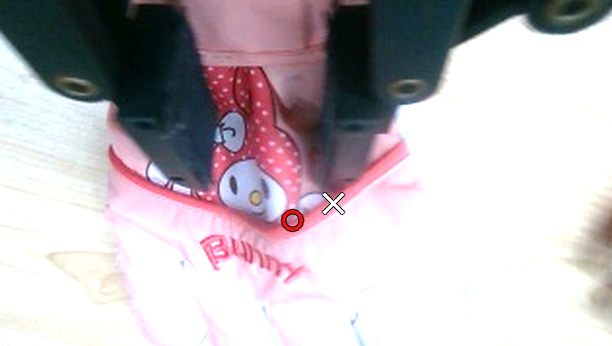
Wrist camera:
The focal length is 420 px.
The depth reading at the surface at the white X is 9.8cm.
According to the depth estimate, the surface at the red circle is 10.0cm from the camera.
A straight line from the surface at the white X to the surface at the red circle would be 1.0cm long.
